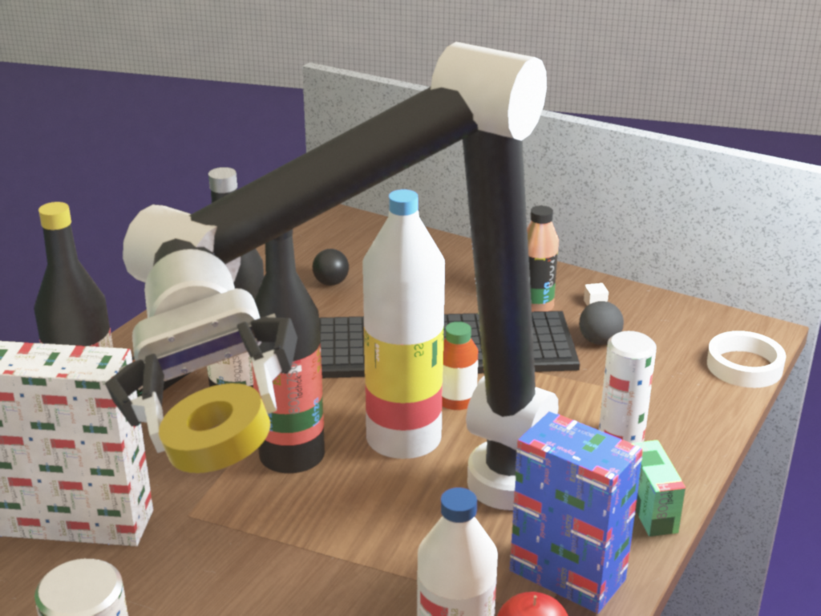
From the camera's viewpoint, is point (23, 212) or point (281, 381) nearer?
point (281, 381)

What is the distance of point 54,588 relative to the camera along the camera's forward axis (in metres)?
1.023

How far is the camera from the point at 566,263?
175.5cm

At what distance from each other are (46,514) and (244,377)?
287 millimetres

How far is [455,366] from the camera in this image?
55.23 inches

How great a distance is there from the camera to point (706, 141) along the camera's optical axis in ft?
12.739

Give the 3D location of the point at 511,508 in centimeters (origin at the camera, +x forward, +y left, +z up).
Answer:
(127.1, -10.9, -21.6)

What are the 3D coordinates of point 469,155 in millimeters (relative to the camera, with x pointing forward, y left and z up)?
(1026, -51, 133)

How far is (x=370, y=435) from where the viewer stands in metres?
1.366

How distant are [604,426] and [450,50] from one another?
21.45 inches

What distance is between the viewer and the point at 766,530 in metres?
1.789

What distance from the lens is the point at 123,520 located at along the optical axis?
47.67 inches

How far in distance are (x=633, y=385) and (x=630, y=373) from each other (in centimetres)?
1.7

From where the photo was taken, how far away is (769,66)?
385.8 cm

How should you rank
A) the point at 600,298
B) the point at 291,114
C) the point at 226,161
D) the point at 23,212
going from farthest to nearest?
the point at 291,114
the point at 226,161
the point at 23,212
the point at 600,298

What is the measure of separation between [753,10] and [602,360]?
2.613 m

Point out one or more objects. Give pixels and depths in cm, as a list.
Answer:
- box (574, 509): 110.6 cm

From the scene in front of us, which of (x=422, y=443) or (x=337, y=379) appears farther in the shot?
(x=337, y=379)
